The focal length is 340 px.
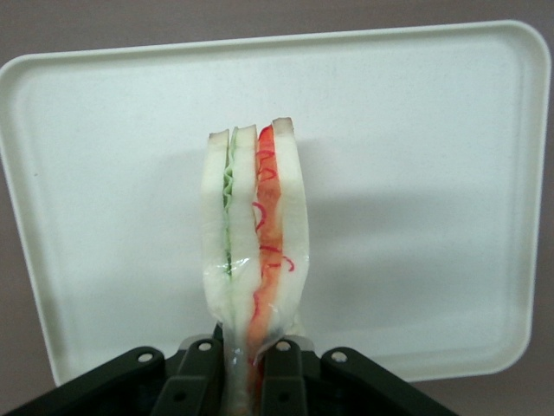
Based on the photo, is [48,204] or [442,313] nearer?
[48,204]

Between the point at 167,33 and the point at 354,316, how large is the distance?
251 mm

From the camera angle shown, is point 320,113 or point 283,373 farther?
point 320,113

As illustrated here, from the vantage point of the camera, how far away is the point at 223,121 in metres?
0.239

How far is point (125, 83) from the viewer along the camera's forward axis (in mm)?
231

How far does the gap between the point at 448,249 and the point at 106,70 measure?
0.933 feet

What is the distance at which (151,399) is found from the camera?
0.105 meters

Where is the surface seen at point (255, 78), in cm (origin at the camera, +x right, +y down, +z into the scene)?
(-1.6, -9.4, 23.4)

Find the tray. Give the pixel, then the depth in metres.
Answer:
(415, 174), 0.251 metres

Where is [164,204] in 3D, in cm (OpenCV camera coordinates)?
(-8.5, -0.6, 24.8)

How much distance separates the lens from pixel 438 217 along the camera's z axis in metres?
0.258

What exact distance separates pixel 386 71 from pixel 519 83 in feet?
0.323

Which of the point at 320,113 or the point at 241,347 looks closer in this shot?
the point at 241,347

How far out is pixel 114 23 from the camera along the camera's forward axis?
0.740ft

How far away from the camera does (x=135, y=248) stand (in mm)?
253

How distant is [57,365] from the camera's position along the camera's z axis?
267 millimetres

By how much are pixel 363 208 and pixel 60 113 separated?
228 millimetres

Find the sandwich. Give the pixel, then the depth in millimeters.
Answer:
[253,242], 148 millimeters

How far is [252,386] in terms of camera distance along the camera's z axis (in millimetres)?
122
